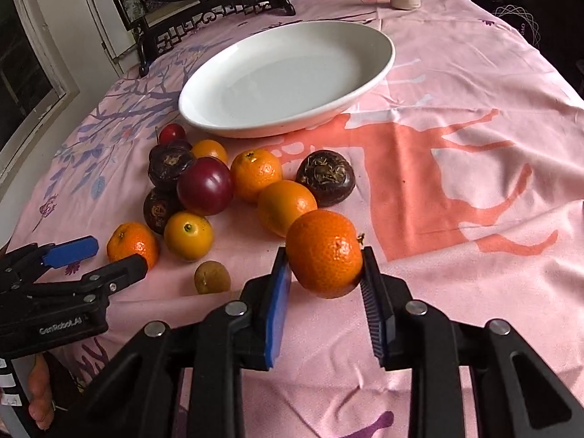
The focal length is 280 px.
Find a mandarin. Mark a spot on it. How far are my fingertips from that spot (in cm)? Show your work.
Where the fingertips would meet: pixel (329, 262), depth: about 12.9 cm
Mandarin: pixel (325, 252), depth: about 10.2 cm
Forward = object depth - fingertip depth = 10.2 - 12.9 = -2.7 cm
Right of the fingertips: about -0.2 cm
Down from the fingertips: about -1.1 cm
Straight-line distance = sqrt(forward^2 + right^2 + down^2) = sqrt((-2.7)^2 + (-0.2)^2 + (-1.1)^2) = 2.9 cm
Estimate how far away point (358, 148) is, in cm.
22.7
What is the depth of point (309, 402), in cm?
10.5
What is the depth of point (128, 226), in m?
0.174
